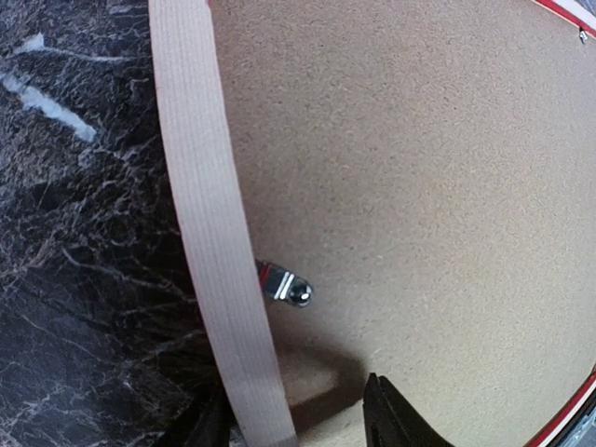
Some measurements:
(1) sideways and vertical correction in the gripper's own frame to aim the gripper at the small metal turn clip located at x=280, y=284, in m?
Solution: left: 0.005 m, up: 0.037 m
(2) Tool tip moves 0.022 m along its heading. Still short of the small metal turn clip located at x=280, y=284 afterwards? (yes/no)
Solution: no
